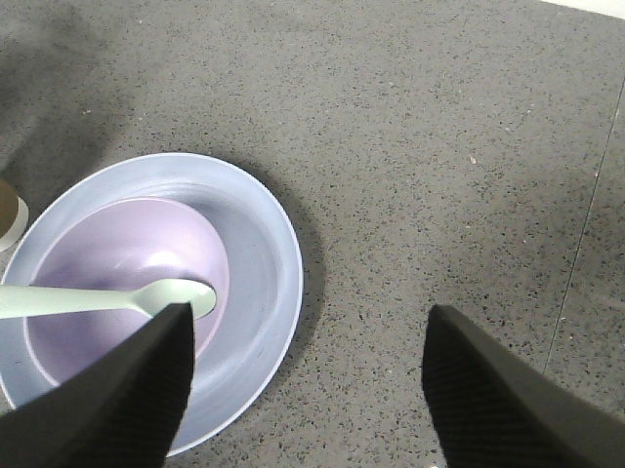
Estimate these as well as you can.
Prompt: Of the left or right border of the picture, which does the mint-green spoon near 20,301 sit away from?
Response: Right

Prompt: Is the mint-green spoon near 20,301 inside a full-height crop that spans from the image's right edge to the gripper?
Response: No

